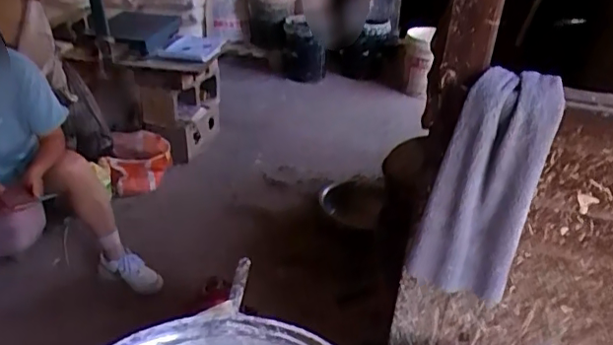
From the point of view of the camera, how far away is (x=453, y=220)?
107.5 cm

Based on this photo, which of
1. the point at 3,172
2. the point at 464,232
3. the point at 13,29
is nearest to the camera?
the point at 464,232

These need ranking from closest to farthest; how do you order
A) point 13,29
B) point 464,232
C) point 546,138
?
point 546,138, point 464,232, point 13,29

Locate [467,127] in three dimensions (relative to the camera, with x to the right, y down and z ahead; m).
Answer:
(0.290, -0.081, 1.001)

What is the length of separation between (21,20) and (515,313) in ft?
7.37

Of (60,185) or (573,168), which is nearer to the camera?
(573,168)

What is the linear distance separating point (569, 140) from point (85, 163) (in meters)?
2.18

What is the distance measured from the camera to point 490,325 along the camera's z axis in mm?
1246

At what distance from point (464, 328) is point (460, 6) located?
2.363ft

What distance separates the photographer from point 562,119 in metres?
0.96

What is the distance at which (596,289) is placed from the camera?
1.12m

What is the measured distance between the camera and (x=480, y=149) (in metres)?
1.00

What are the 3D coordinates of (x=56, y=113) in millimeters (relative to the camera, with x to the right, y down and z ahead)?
(-1114, -261, 2481)

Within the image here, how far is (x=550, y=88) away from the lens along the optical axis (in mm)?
953

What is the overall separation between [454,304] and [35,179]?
1.54 meters

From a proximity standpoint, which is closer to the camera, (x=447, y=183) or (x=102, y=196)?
(x=447, y=183)

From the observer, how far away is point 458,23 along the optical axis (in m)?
1.00

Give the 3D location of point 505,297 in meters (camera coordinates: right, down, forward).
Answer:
(0.425, 0.267, 1.191)

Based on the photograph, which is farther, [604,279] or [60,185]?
[60,185]

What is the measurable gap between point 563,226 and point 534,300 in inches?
7.45

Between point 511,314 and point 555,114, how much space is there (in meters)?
0.49

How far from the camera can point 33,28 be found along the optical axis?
2.31m

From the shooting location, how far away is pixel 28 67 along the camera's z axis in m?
2.33
